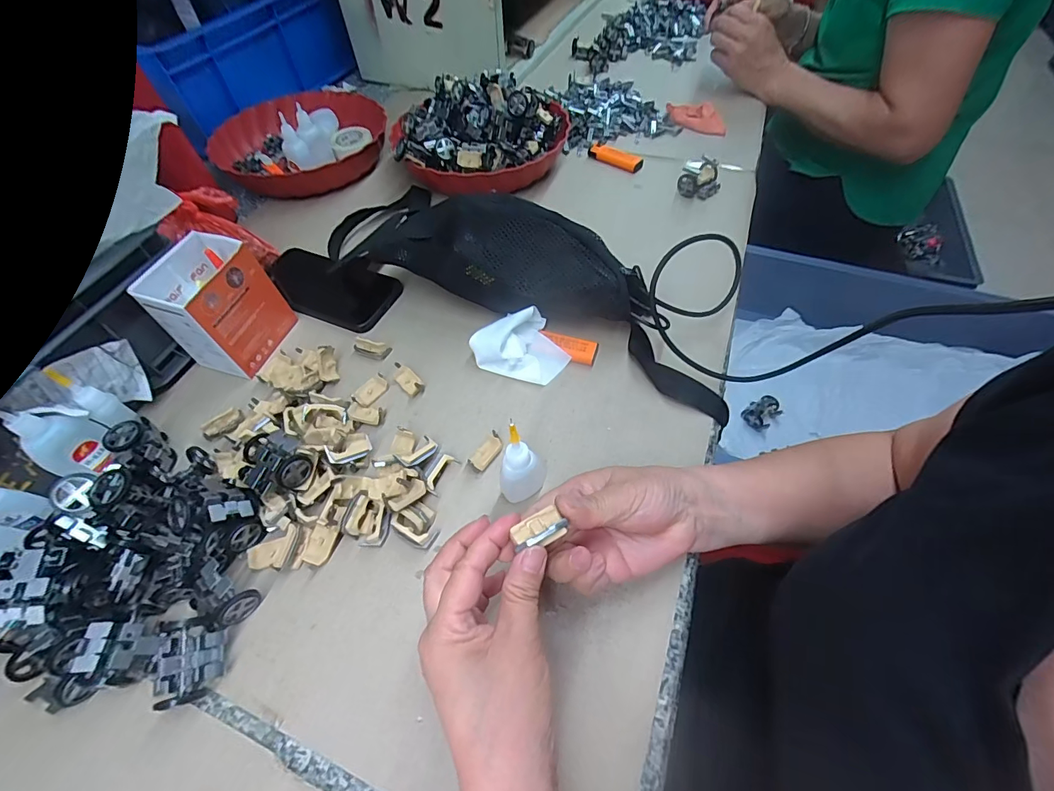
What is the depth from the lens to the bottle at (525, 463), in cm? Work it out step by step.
Opposite edges: (516, 426), (503, 497)
Actual size across the line of sight ~ 5.3 cm
Size in pixels = sqrt((516 - 503)**2 + (497 - 426)**2) = 72 px
Focal length ~ 440 px
Depth = focal length * actual size / size in pixels = 440 * 5.3 / 72 = 32.4 cm
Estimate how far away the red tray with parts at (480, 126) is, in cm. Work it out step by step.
Opposite edges: (392, 130), (570, 130)
Actual size across the line of sight ~ 24.5 cm
Size in pixels = 570 - 392 = 178 px
Depth = focal length * actual size / size in pixels = 440 * 24.5 / 178 = 60.6 cm
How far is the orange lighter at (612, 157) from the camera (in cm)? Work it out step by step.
Opposite edges: (589, 149), (642, 167)
Actual size across the line of sight ~ 8.0 cm
Size in pixels = sqrt((642 - 589)**2 + (167 - 149)**2) = 56 px
Depth = focal length * actual size / size in pixels = 440 * 8.0 / 56 = 62.9 cm
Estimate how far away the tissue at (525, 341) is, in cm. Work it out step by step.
Opposite edges: (500, 318), (544, 385)
Actual size across the line of sight ~ 7.6 cm
Size in pixels = sqrt((544 - 500)**2 + (385 - 318)**2) = 80 px
Depth = focal length * actual size / size in pixels = 440 * 7.6 / 80 = 41.8 cm
